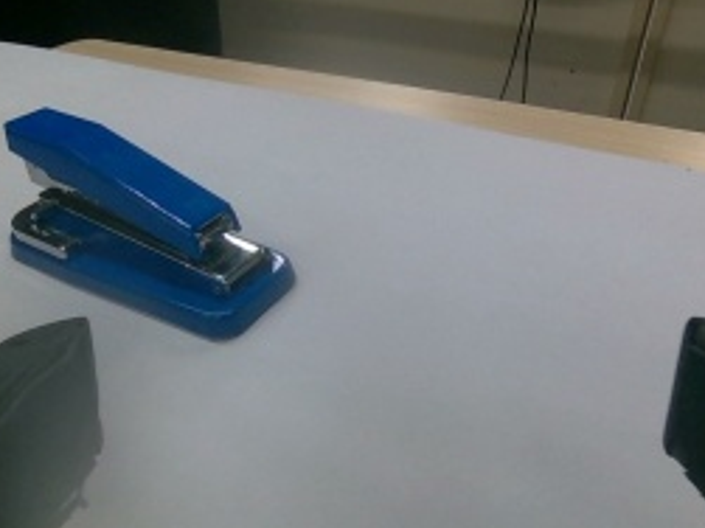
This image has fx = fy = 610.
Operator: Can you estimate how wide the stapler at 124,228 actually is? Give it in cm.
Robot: Best guess: 5.7 centimeters.
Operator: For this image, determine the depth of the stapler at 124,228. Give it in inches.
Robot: I'd say 9.7 inches.
